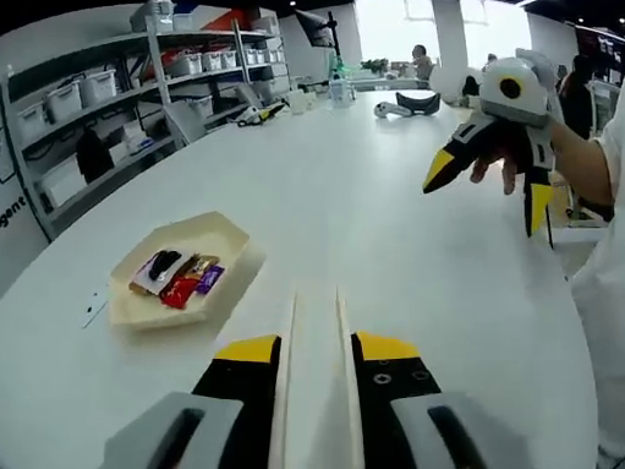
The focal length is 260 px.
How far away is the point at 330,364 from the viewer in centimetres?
18.5

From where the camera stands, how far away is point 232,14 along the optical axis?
302.1 cm

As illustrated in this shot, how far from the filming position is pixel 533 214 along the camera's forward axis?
148 millimetres

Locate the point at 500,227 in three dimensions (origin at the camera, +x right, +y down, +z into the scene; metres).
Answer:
(0.242, -0.006, 0.267)

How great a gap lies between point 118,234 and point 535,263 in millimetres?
709

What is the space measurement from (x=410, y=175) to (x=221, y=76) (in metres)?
3.62

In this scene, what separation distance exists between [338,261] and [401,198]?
15.5 centimetres

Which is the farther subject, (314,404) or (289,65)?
(289,65)

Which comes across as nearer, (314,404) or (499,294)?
(314,404)

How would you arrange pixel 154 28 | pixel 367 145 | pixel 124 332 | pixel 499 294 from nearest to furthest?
pixel 499 294 < pixel 124 332 < pixel 367 145 < pixel 154 28

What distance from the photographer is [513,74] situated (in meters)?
0.15

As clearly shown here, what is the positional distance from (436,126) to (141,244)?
784 millimetres

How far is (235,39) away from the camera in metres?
2.62

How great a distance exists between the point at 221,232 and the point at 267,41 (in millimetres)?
4753

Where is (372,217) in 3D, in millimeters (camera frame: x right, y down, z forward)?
(80, -23, 339)

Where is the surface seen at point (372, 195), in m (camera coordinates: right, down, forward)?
(0.092, -0.060, 0.386)

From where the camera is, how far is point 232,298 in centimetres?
26.0

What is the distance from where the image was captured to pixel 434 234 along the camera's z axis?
0.937ft

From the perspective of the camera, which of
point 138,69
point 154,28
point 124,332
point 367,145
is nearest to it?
point 124,332

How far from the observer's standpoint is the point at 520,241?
0.24 metres

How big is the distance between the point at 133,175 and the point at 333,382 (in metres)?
2.70

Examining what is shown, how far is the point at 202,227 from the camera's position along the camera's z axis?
0.36m
